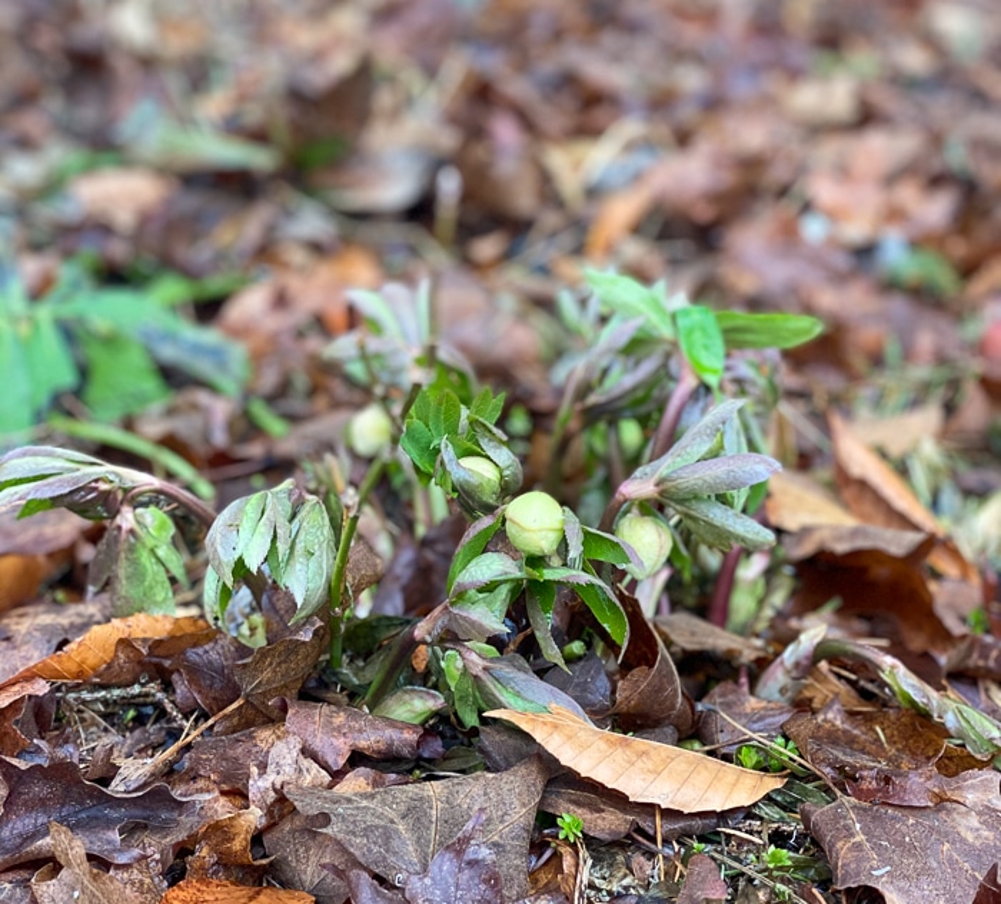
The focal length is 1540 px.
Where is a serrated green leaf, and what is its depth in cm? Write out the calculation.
Pixel: (311, 558)
Opposite edges: (305, 618), (313, 497)
Span in the image = sqrt((313 - 305)^2 + (618 - 497)^2) = 121 px
Actual span ≈ 4.2 cm
Distance from the camera = focal length * actual span / span in the image = 1540 * 4.2 / 121 = 53.5 cm
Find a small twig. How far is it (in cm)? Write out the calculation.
Pixel: (168, 754)
Opposite edges: (112, 790), (246, 698)
Span in the image = sqrt((246 - 112)^2 + (790 - 698)^2) = 163 px
Actual span ≈ 5.8 cm
Distance from the camera = focal length * actual span / span in the image = 1540 * 5.8 / 163 = 54.8 cm
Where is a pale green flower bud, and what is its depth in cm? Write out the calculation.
Pixel: (535, 524)
Opposite edges: (528, 494), (542, 554)
Span in the image = sqrt((542 - 528)^2 + (554 - 494)^2) = 62 px
Actual span ≈ 2.0 cm
Distance from the camera = focal length * actual span / span in the image = 1540 * 2.0 / 62 = 49.7 cm
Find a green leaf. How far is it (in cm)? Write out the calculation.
Pixel: (717, 475)
Opposite edges: (658, 487), (778, 464)
Span in the image = sqrt((778 - 658)^2 + (487 - 464)^2) = 122 px
Actual span ≈ 4.3 cm
Distance from the camera = focal length * actual span / span in the image = 1540 * 4.3 / 122 = 54.3 cm
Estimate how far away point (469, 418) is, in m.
0.52
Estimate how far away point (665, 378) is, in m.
0.63
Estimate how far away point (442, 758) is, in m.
0.56
